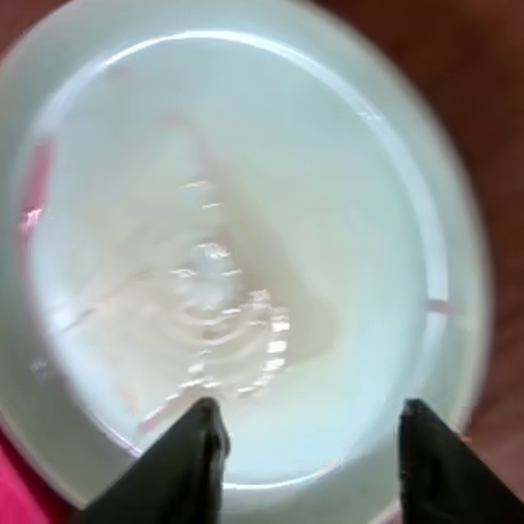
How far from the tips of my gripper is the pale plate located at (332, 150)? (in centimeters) 9.3cm.
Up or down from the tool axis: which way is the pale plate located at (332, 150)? Up.
